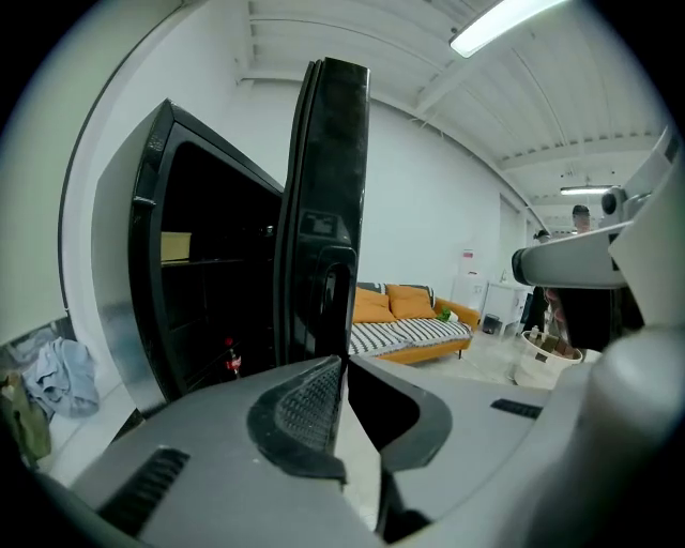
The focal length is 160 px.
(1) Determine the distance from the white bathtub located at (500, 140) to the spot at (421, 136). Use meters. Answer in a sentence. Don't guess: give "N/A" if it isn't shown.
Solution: N/A
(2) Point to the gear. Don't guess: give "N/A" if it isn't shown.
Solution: N/A
(3) How far is the black fridge cabinet located at (202, 279) from me, looking through this camera? Use meters. Tell me briefly. Don't guess: give "N/A" if it isn't shown.
Solution: 0.42 metres.
(4) Which object lies further away from the lens, the spot at (434, 351) or the spot at (421, 271)? Answer in a sentence.
Solution: The spot at (421, 271) sits farther back.
